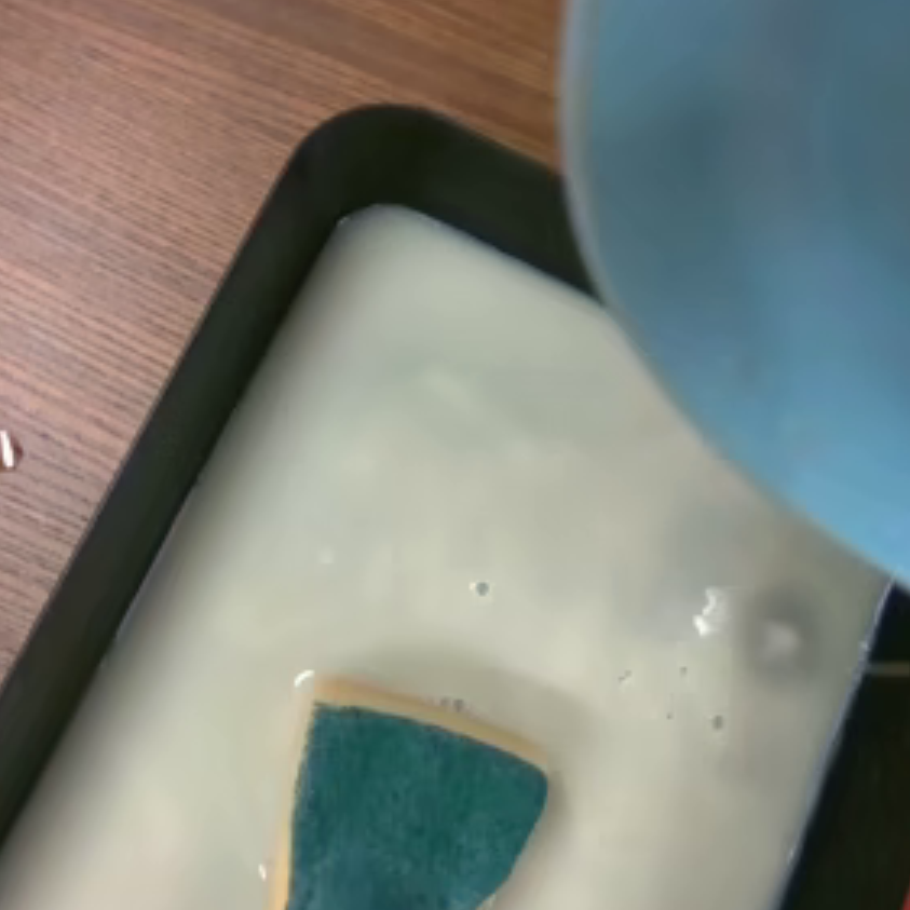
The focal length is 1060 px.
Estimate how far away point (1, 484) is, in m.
0.25
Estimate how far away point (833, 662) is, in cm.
26.4
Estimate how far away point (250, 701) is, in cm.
24.7
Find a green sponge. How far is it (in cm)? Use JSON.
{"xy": [399, 859], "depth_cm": 24.3}
